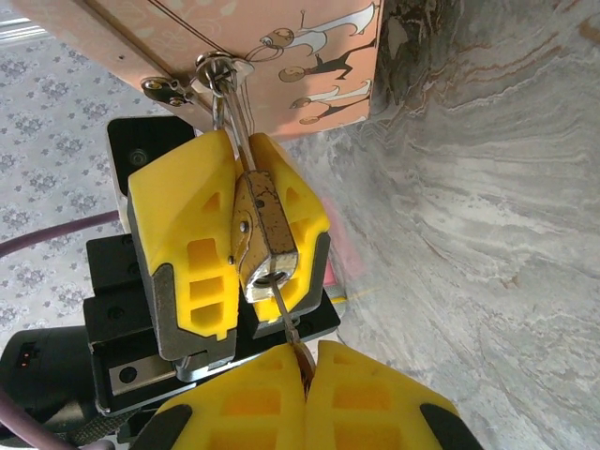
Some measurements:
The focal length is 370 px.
> What's the depth of the surface at (190,25) in this frame? Tell me briefly.
Roughly 3.5 inches from the viewpoint.
> Please tell me the depth of the surface at (209,294) as seen from the camera. Answer in a sentence.
It's about 4.0 inches away.
> Given the hasp near (217,67) and the small brass padlock near (265,234), return the one closer to the camera. Answer in a sentence.
The small brass padlock is nearer the lens.
> Give me the depth of the surface at (305,71). Tell me briefly.
Around 4.9 inches.
